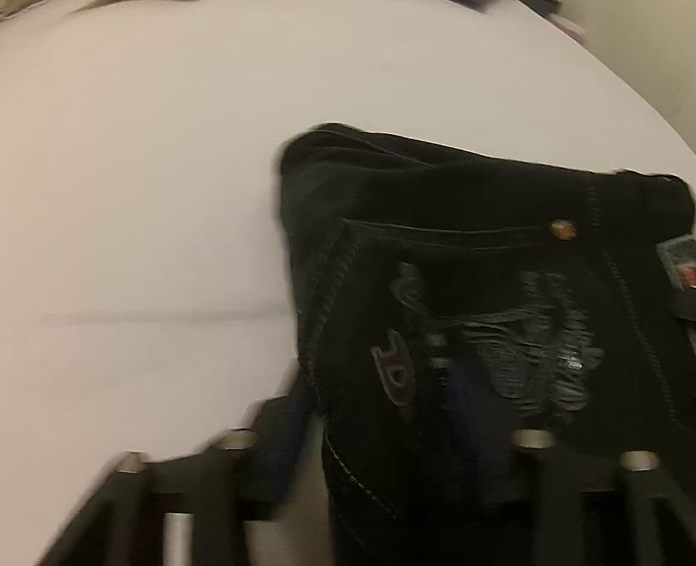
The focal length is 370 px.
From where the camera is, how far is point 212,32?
12.13 inches

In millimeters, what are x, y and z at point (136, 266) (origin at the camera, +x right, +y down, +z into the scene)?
(-98, -7, 155)

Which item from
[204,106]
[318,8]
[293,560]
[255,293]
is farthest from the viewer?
[318,8]

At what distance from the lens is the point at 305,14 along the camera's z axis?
0.356 m

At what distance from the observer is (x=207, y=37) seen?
301 millimetres

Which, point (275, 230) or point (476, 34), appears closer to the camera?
point (275, 230)

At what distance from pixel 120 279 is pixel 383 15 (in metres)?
0.420

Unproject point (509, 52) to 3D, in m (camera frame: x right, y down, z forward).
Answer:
(0.191, -0.286, 0.372)

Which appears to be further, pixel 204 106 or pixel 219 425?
pixel 204 106

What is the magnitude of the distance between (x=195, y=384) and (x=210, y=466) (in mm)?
71

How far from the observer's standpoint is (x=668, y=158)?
0.305 m

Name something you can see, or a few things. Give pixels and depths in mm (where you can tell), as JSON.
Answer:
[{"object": "white bed", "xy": [124, 186], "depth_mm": 180}, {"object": "black pants", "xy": [490, 307]}]

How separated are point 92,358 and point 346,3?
485mm

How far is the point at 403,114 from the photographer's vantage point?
0.242 metres

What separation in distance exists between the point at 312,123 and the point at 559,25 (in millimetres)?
1708

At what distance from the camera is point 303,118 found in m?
0.226

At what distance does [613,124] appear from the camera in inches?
12.23

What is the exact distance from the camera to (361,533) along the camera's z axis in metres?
0.089
